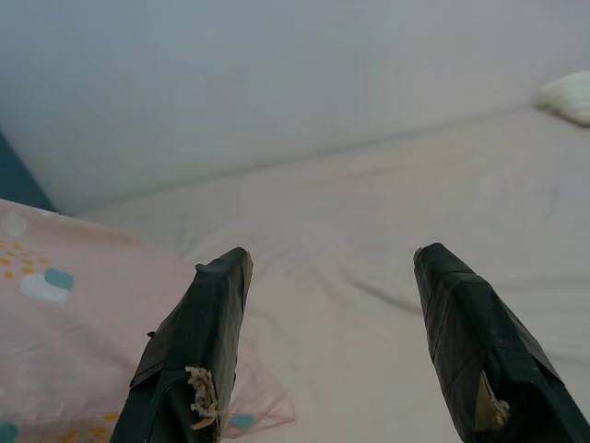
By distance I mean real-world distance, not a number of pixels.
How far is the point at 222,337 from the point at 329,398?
15.78 inches

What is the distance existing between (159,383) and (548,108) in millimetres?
1150

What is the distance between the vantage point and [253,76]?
89.0 centimetres

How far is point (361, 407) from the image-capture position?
412 mm

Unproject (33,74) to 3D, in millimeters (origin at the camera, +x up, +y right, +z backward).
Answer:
(325, -591, -842)

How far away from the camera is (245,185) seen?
2.914 ft

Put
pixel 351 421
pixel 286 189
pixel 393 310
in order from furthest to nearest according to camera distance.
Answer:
pixel 286 189 > pixel 393 310 > pixel 351 421

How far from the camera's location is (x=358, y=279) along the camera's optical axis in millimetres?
577

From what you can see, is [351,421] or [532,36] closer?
[351,421]

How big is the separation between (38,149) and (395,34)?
908mm

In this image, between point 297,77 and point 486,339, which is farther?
point 297,77

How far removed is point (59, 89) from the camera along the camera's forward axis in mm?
862

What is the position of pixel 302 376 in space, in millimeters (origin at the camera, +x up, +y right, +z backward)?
(-190, 9, -453)

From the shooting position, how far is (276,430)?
15.80 inches

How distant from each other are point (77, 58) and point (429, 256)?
97.7 cm

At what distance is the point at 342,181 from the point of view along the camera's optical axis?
838mm

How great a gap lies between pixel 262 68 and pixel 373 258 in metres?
0.540

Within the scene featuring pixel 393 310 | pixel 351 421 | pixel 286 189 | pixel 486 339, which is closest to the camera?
pixel 486 339

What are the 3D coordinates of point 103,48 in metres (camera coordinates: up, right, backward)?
(0.379, -0.427, -0.832)

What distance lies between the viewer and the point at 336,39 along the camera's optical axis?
86.7 cm

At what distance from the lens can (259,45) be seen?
85.9 cm

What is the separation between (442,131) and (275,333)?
0.715 meters

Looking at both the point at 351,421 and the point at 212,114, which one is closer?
the point at 351,421
